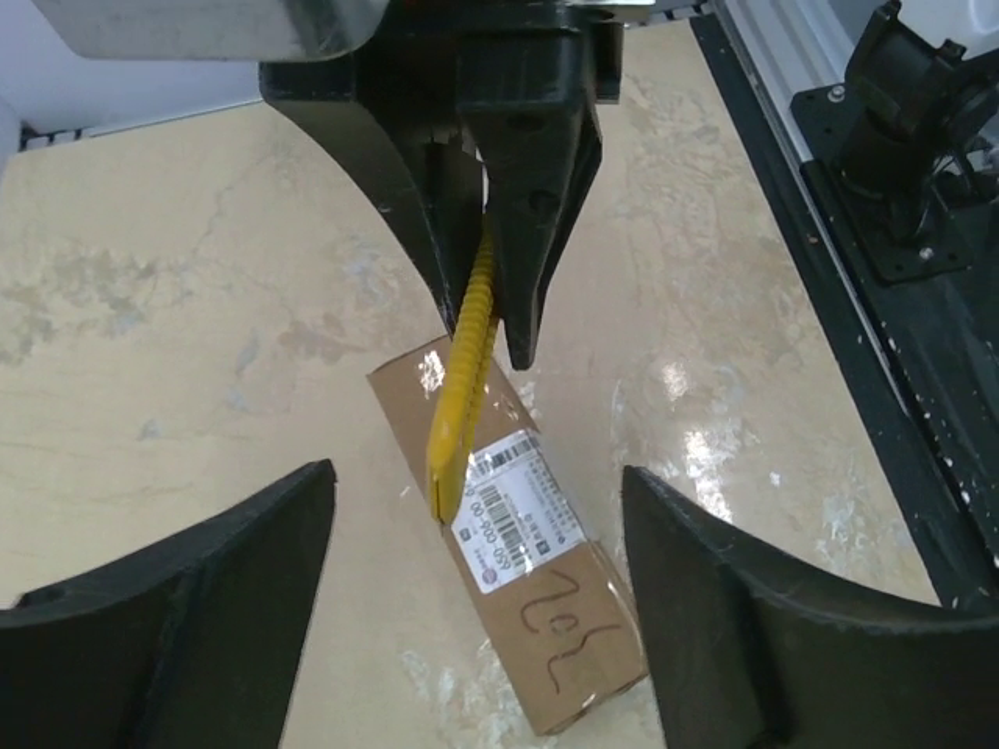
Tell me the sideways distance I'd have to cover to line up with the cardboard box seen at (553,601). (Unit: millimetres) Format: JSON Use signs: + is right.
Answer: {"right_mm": 32}
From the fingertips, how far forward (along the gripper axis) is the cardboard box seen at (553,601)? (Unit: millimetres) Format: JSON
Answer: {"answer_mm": 47}
